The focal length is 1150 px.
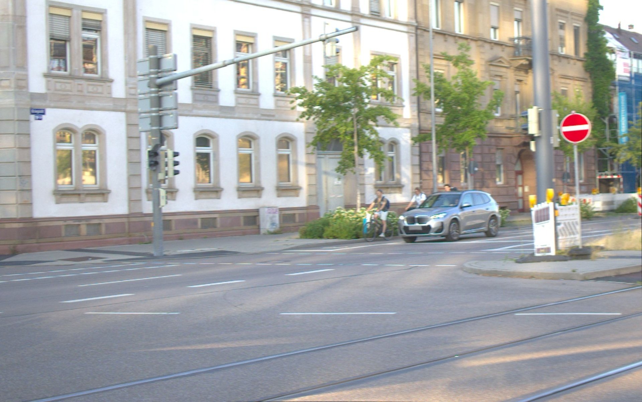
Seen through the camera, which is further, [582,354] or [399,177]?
[399,177]

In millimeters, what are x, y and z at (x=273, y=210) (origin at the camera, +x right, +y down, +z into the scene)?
(-1756, 517, 44239)

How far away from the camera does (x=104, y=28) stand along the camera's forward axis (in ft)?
123

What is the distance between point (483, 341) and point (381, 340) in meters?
1.04

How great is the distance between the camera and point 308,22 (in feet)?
153

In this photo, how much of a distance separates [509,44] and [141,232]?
1131 inches

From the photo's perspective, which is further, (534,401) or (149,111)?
(149,111)

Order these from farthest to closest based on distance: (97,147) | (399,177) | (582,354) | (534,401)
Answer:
(399,177), (97,147), (582,354), (534,401)

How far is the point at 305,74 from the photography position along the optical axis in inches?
1828

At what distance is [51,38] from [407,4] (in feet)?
70.3

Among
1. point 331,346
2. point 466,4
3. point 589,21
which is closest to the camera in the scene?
point 331,346

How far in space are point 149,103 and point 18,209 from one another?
6.36 metres

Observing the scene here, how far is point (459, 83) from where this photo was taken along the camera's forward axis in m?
49.1

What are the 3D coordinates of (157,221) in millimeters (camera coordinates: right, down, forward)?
(-5561, 849, 39460)

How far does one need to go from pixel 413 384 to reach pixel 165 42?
1280 inches

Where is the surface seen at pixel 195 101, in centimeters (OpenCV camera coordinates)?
(-444, -339, 4115)

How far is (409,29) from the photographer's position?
52.7 m

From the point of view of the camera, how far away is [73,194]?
119 ft

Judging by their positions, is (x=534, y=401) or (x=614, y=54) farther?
(x=614, y=54)

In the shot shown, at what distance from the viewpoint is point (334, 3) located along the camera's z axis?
48084mm

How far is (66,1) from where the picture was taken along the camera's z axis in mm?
36186

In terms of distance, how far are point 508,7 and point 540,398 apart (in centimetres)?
5455

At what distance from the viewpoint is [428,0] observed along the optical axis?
54.2 metres
